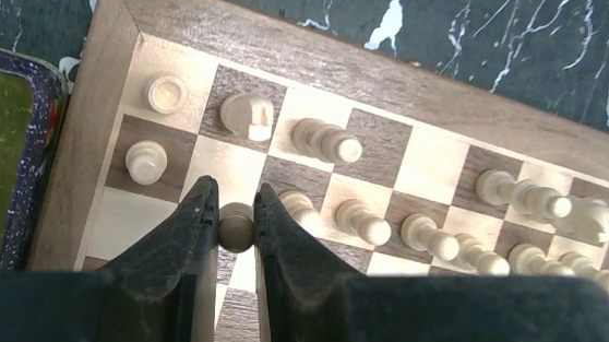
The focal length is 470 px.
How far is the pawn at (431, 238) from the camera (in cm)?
19.4
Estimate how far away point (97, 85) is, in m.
0.18
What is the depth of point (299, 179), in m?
0.20
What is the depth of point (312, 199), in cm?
20.6
